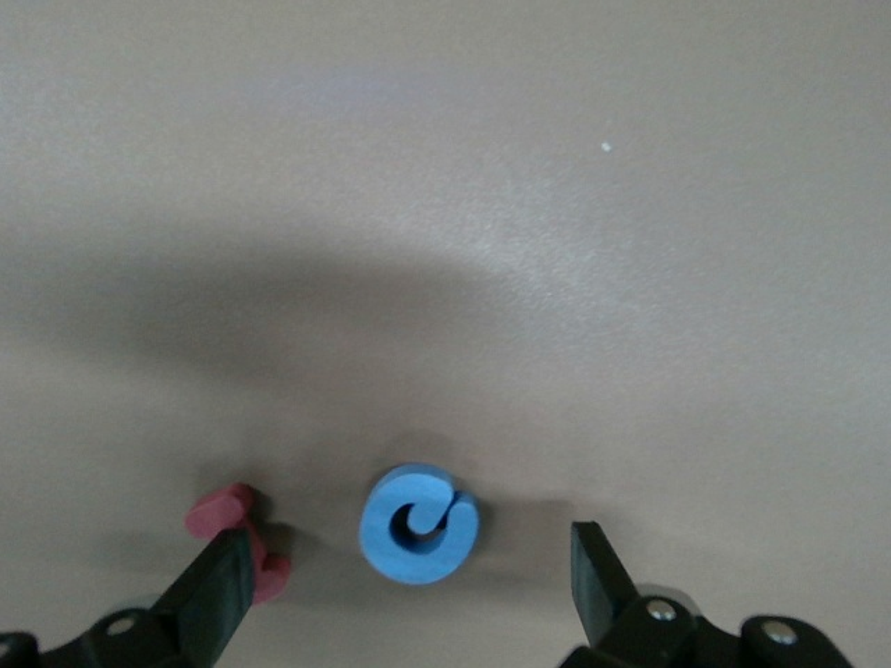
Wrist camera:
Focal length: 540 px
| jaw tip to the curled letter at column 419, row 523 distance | 22 millimetres. |
